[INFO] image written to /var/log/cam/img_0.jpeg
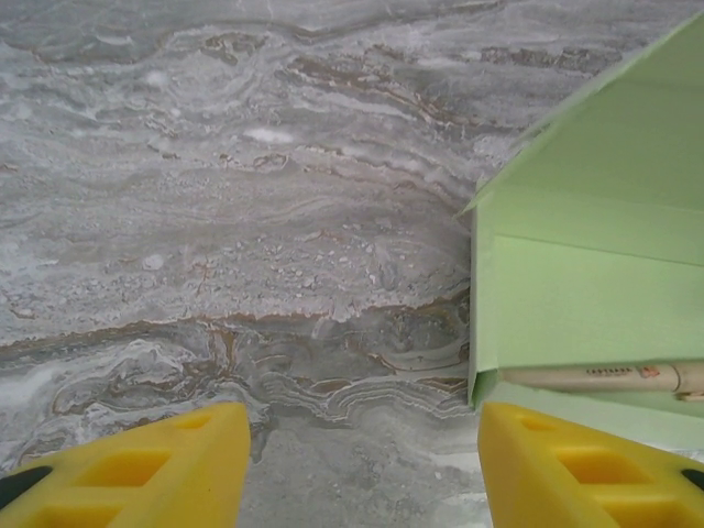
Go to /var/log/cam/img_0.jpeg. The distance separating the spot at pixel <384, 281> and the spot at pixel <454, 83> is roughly 19 centimetres.
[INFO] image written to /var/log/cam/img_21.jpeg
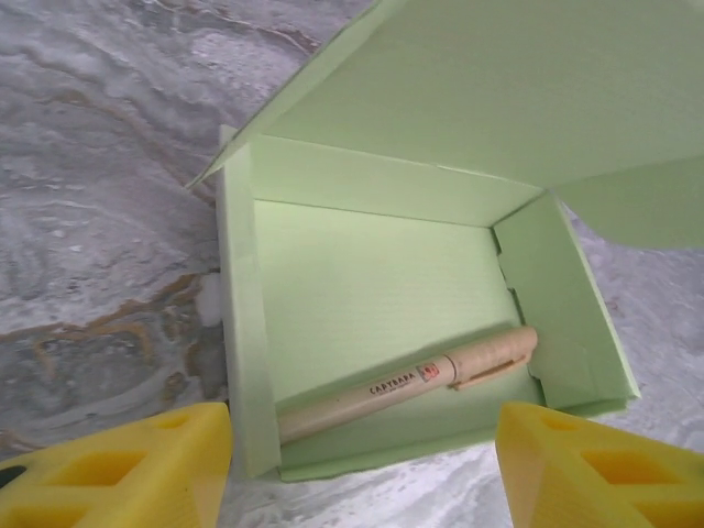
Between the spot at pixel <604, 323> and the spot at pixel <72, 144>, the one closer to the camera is the spot at pixel <72, 144>.
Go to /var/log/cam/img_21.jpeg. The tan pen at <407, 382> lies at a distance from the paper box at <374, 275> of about 5 centimetres.
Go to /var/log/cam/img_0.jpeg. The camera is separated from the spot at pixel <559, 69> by 35 centimetres.
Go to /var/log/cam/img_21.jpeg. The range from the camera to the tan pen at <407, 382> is 16 centimetres.
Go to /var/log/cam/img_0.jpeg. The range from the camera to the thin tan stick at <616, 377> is 19 centimetres.
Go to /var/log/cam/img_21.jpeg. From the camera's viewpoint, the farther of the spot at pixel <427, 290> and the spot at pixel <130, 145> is the spot at pixel <427, 290>.
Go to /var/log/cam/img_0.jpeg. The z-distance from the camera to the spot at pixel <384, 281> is 22 centimetres.
